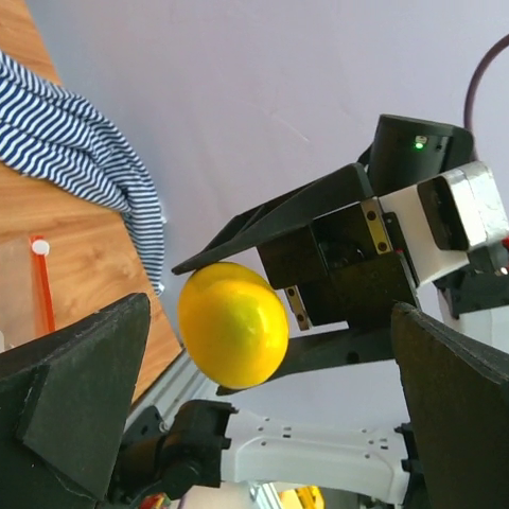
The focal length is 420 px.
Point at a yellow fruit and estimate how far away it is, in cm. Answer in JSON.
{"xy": [232, 317], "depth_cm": 19.0}
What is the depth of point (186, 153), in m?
0.72
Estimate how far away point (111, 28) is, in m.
0.69
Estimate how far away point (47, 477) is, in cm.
8.4
